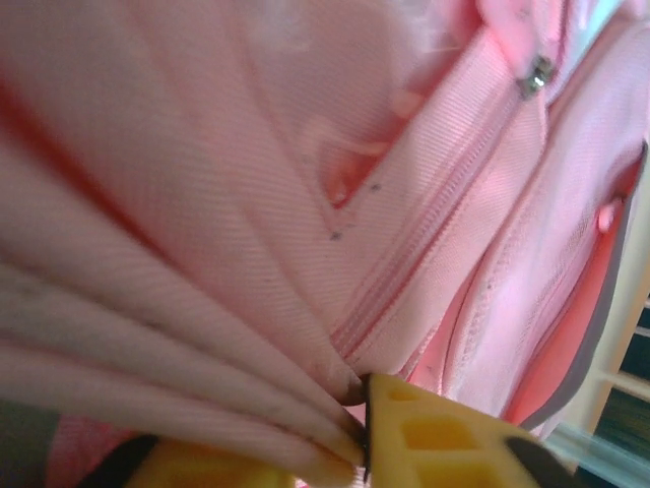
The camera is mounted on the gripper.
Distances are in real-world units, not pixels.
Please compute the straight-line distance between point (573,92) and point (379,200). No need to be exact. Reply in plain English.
A straight line from point (573,92) to point (379,200) would be 11 centimeters long.
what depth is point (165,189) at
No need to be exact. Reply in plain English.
Relative to the camera, point (165,189) sits at a depth of 7 centimeters.
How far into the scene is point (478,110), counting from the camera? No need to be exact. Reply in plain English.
Looking through the camera, point (478,110) is about 12 centimeters away.
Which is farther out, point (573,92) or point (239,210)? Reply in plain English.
For point (573,92) versus point (239,210), the deeper object is point (573,92).
